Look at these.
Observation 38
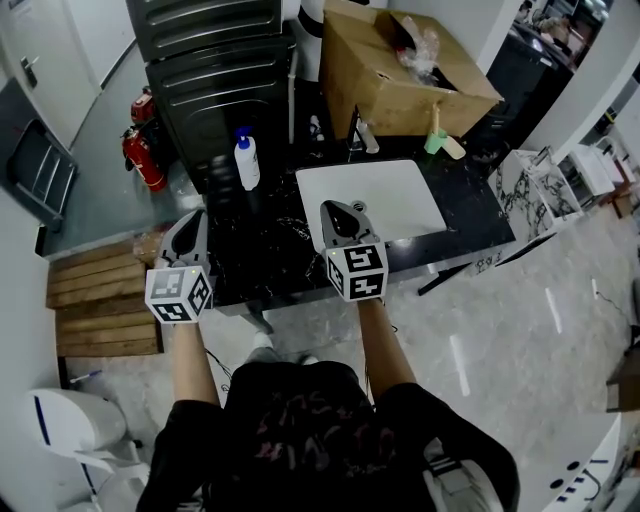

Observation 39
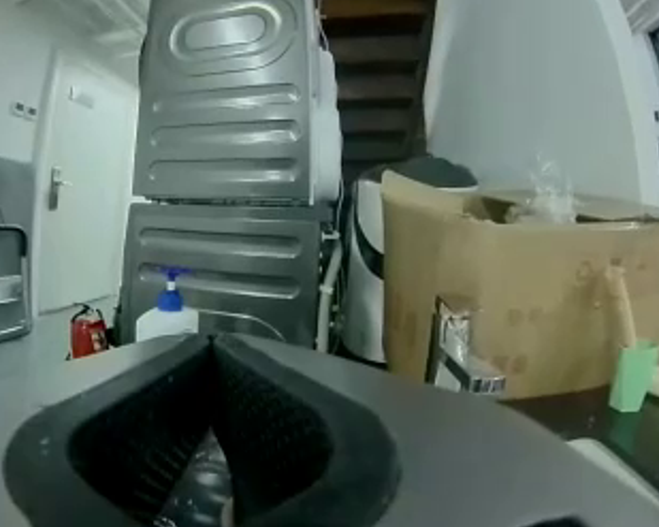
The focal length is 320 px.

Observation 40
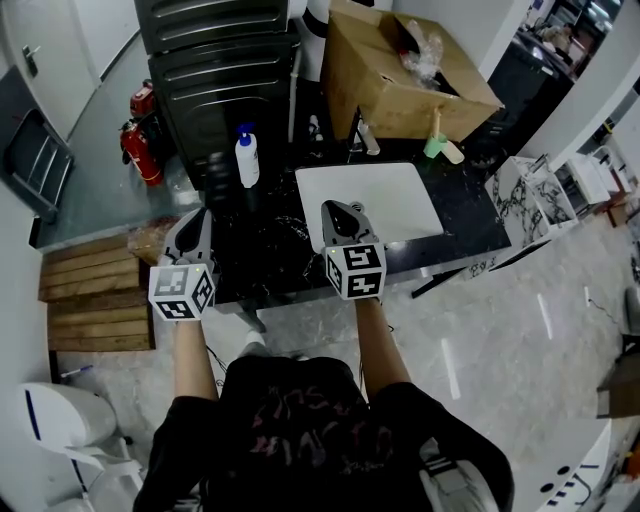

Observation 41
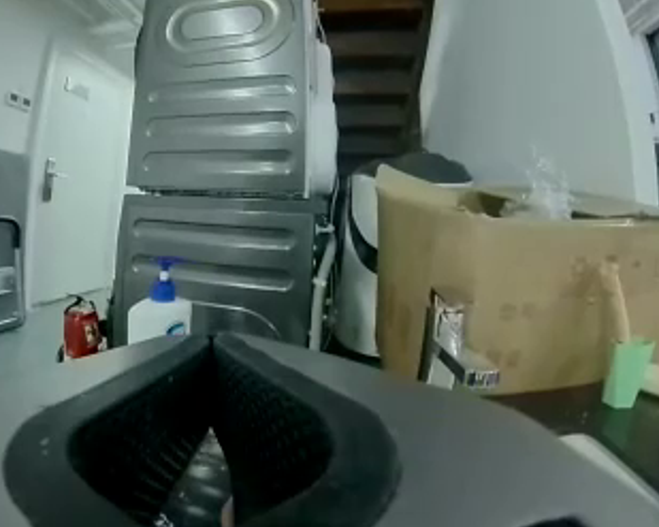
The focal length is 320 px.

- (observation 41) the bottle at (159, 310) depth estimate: 35.0 centimetres
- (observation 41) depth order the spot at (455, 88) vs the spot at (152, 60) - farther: the spot at (455, 88)
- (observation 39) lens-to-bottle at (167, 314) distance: 36.3 centimetres
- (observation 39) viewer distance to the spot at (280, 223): 72.6 centimetres
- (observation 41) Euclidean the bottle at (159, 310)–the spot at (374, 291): 110.7 centimetres
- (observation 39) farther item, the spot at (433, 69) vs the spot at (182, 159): the spot at (433, 69)
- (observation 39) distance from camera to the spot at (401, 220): 72.8 centimetres
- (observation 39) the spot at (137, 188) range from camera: 70.3 centimetres
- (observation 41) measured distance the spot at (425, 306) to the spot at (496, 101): 112.0 centimetres
